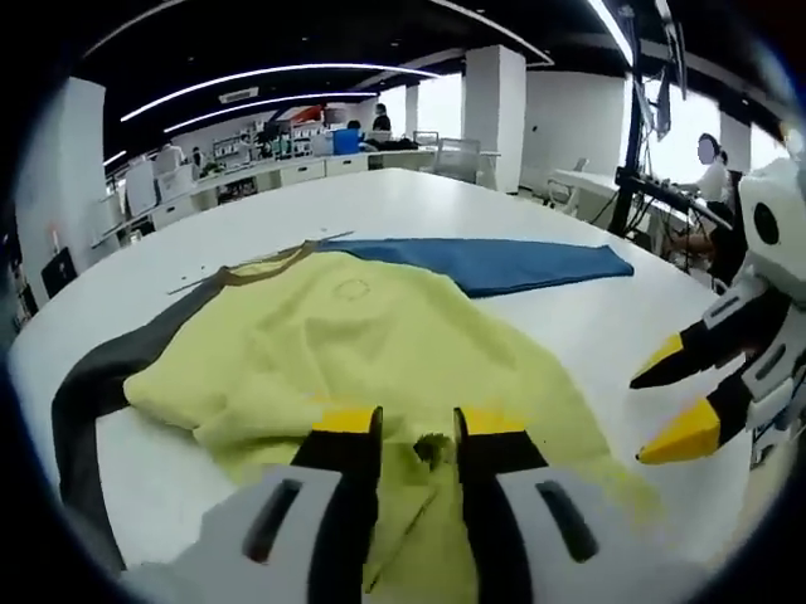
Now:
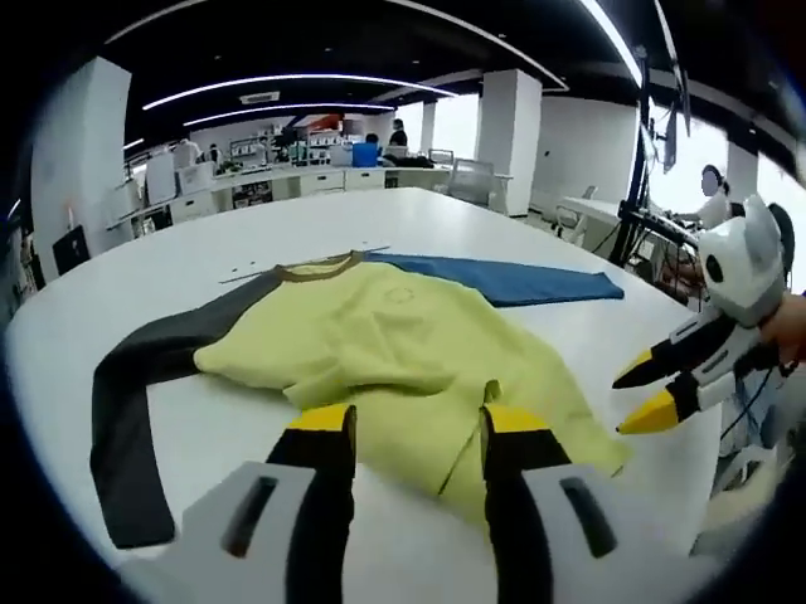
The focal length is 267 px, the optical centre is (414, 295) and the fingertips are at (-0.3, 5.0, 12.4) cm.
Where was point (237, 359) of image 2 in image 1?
[153, 391]
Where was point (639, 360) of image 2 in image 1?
[665, 351]
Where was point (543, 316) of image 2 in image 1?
[535, 305]
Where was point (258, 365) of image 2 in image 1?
[170, 399]
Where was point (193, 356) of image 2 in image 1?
[123, 386]
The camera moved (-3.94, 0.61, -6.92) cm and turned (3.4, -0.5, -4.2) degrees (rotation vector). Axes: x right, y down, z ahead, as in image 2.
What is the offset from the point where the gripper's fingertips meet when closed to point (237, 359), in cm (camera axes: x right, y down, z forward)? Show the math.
In image 1: (153, 391)
Lens distortion: too large to triangulate
Depth ≈ 18.3 cm
Right of the camera ≈ -14.9 cm
Down from the camera ≈ 5.4 cm
Offset = (right, down, depth) - fingertips = (-14.9, 5.4, 18.3) - (-0.3, 5.0, 12.4) = (-14.6, 0.4, 5.9) cm
Between the fingers? no
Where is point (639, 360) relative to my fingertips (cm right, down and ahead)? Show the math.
In image 1: (665, 351)
Lens distortion: too large to triangulate
Depth ≈ 17.6 cm
Right of the camera ≈ 20.9 cm
Down from the camera ≈ 6.1 cm
Offset = (right, down, depth) - fingertips = (20.9, 6.1, 17.6) - (-0.3, 5.0, 12.4) = (21.2, 1.1, 5.2) cm
Between the fingers? no
